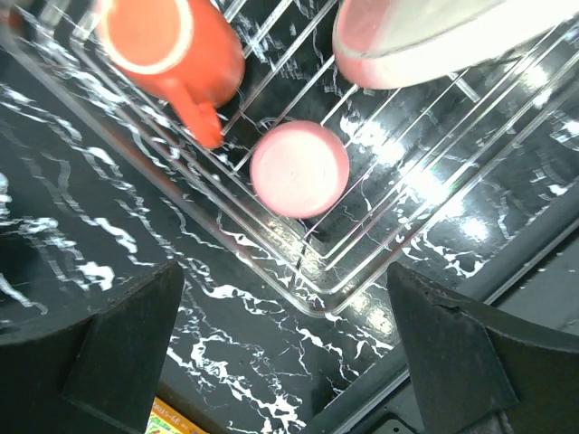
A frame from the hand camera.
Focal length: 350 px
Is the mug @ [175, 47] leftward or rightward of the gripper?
left
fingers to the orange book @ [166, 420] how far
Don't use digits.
thirty-five centimetres
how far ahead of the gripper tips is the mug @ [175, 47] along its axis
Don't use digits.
thirteen centimetres
